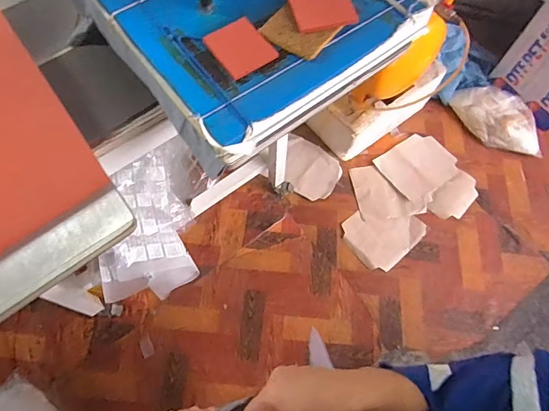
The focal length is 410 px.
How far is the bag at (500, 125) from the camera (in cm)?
159.1
